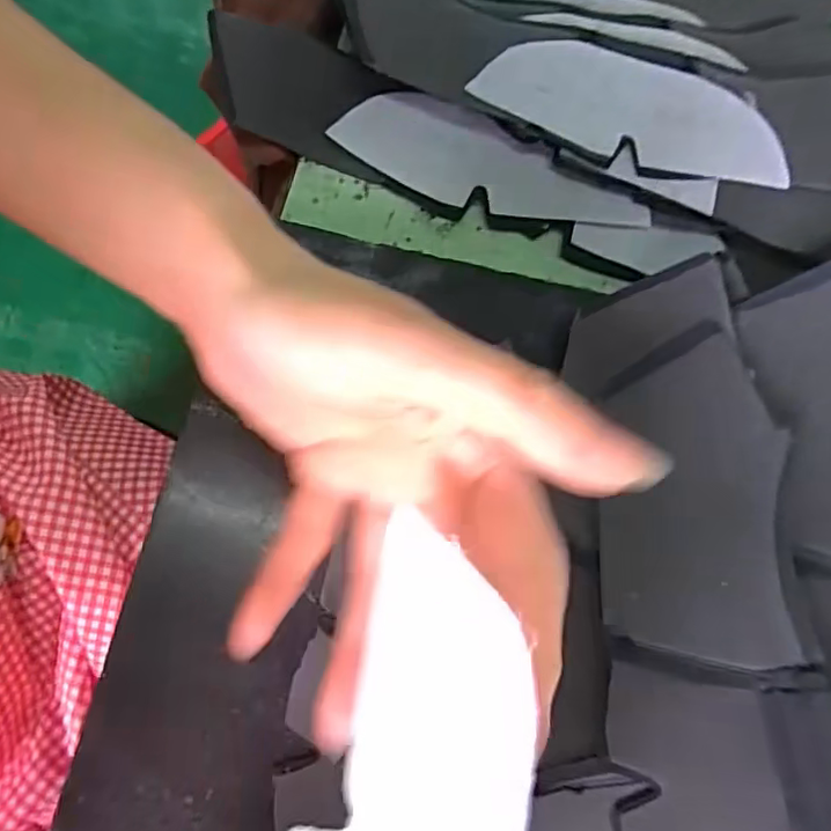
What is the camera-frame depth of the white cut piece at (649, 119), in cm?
34.9
